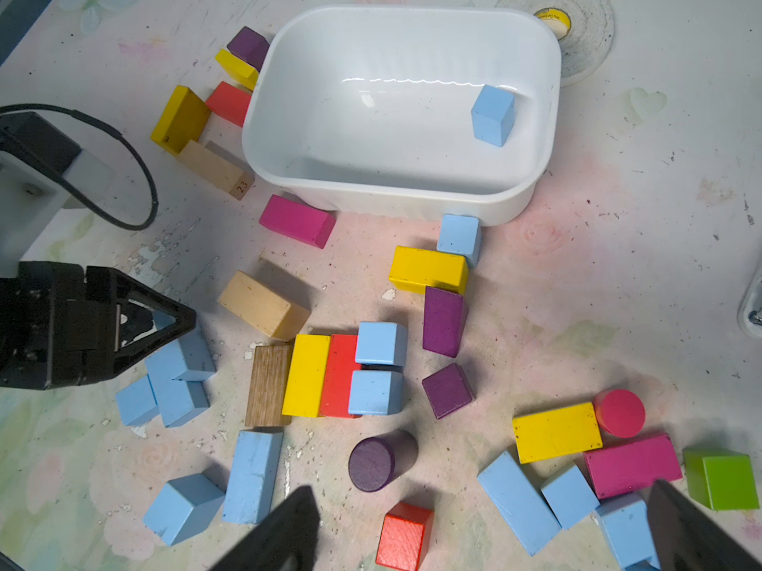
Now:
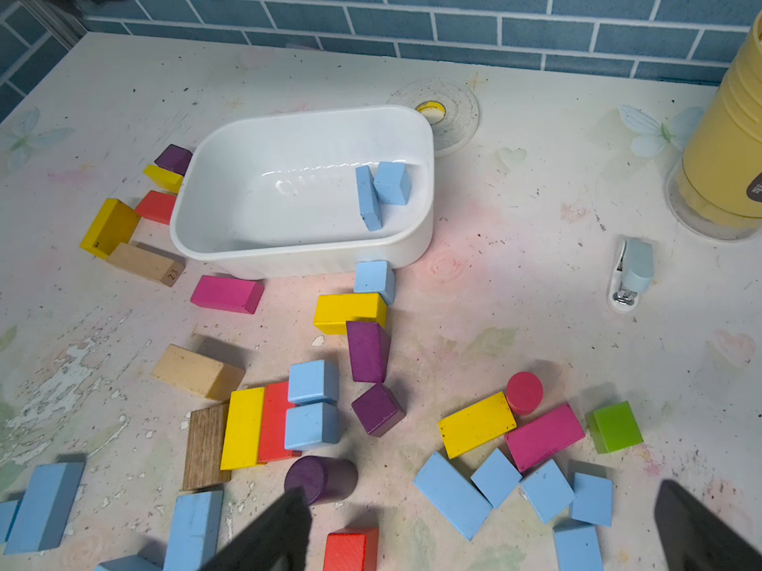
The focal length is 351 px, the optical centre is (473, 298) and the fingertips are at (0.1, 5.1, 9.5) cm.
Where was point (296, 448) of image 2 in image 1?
[359, 413]
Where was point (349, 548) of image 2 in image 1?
[405, 533]
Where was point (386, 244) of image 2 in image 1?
[484, 202]
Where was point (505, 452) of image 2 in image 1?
[584, 471]
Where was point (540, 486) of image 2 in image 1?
[622, 525]
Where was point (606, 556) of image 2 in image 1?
out of view
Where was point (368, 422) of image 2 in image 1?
[438, 406]
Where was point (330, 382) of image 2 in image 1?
[400, 348]
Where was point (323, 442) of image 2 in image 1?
[388, 414]
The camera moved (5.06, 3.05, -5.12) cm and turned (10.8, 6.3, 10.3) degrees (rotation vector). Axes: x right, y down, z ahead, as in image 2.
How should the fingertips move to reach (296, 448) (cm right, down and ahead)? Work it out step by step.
In image 1: (359, 413)
Lens distortion: small
Corrected for the turn = (359, 413) rotated by (-10.8, -6.3, -10.3) degrees = (334, 525)
Parallax in y = 525 − 448 = 77 px
Pixels from centre = 525 − 298 = 227 px
Depth = (focal length × move down − pixels from centre × move ahead) / parallax = (351 × 3.05 − 227 × (-5.12)) / 77 = (1070.55 − (-1162.24)) / 77 = 2232.79 / 77 = 29.0 cm
Right of the camera ≈ -14.8 cm
Down from the camera ≈ 11.6 cm
From the fingertips = (right, down, depth) − fingertips = (-14.8, 11.6, 29.0) − (0.1, 5.1, 9.5) = (-14.9, 6.5, 19.5) cm
Would closing now pinch that exact spot? no
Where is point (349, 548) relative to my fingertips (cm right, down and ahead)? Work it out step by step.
In image 1: (405, 533)
Lens distortion: small
Corrected for the turn = (405, 533) rotated by (-10.8, -6.3, -10.3) degrees = (408, 666)
Parallax in y = 666 − 548 = 118 px
Pixels from centre = 666 − 298 = 368 px
Depth = (focal length × move down − pixels from centre × move ahead) / parallax = (351 × 3.05 − 368 × (-5.12)) / 118 = (1070.55 − (-1884.16)) / 118 = 2954.71 / 118 = 25.0 cm
Right of the camera ≈ -9.0 cm
Down from the camera ≈ 16.7 cm
From the fingertips = (right, down, depth) − fingertips = (-9.0, 16.7, 25.0) − (0.1, 5.1, 9.5) = (-9.1, 11.6, 15.5) cm
Would closing now pinch that exact spot? no
